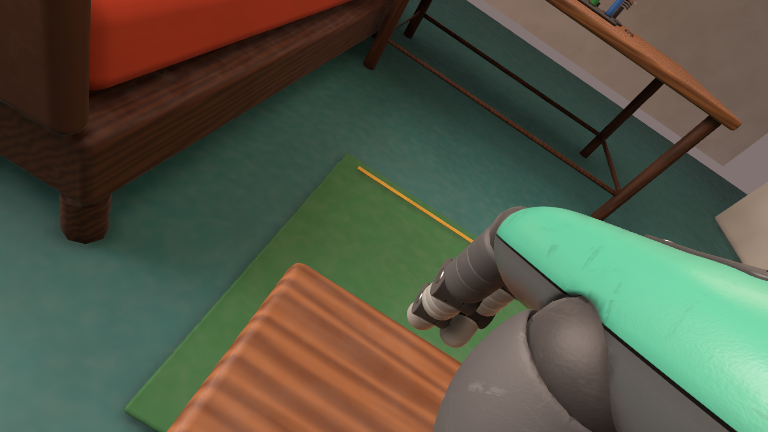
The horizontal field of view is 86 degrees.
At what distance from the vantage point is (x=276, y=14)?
1.247 metres

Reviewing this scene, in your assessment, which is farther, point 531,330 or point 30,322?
point 30,322

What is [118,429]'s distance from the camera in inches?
28.78

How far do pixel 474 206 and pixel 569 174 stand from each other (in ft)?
3.834

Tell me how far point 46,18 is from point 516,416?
0.757 m

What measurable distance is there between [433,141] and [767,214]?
2931 millimetres

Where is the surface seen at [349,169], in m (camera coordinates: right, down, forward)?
(-0.128, -0.173, 1.530)

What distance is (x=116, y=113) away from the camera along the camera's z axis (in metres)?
0.810

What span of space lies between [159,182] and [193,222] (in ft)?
0.513

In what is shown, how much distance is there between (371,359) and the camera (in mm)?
444

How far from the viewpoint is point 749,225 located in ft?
10.633

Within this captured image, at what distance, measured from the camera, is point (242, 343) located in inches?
15.43

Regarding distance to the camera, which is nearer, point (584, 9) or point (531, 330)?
point (531, 330)

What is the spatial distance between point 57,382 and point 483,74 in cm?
316.3

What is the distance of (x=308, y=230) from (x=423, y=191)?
2.080 feet

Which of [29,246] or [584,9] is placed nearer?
[29,246]

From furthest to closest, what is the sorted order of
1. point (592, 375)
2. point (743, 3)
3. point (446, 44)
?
point (743, 3) > point (446, 44) > point (592, 375)

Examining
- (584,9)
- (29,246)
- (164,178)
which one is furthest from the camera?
(584,9)

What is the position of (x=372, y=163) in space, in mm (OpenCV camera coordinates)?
(-47, -213, 1668)

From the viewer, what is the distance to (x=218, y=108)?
43.23 inches

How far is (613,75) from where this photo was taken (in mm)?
5499

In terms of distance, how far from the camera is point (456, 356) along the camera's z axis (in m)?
1.178

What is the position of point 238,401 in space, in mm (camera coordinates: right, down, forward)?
(-126, 160, 355)
